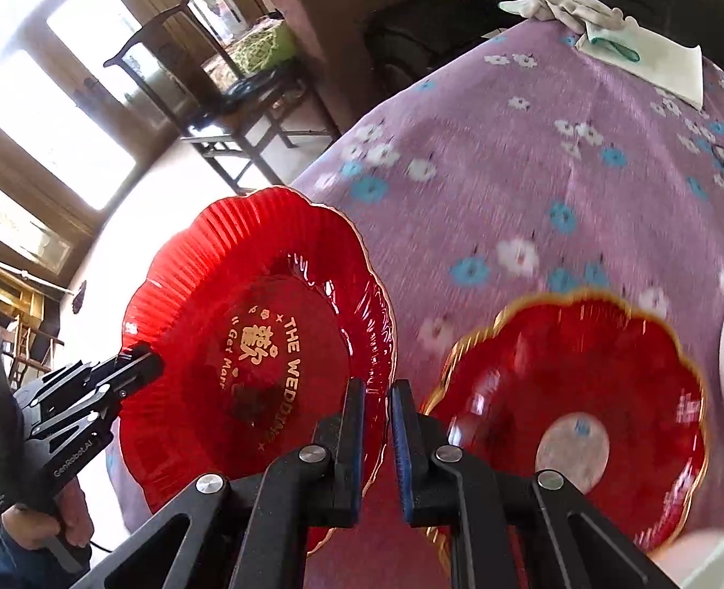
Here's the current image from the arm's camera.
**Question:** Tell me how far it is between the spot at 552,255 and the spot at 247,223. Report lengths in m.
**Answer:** About 0.19 meters.

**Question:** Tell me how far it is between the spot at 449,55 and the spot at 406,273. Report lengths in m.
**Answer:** About 1.07 meters.

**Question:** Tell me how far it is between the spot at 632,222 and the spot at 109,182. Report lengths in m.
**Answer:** About 3.21 meters.

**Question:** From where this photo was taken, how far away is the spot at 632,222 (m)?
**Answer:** Depth: 0.17 meters.

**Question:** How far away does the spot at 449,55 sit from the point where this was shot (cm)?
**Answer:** Maybe 88 centimeters.

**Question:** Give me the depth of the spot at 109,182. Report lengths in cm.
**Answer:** It's roughly 213 centimeters from the lens.

